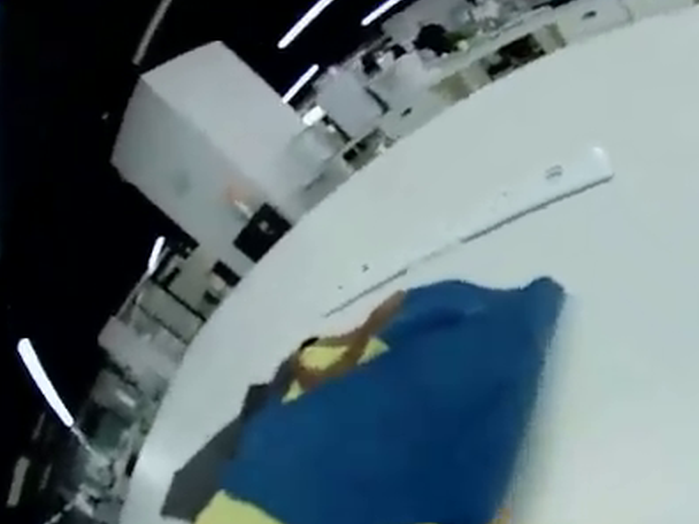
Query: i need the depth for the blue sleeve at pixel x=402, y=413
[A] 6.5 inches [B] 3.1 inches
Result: A
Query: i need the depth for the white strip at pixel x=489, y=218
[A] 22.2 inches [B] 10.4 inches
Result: B
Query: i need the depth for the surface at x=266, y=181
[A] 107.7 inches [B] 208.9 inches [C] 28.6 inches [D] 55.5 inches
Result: A
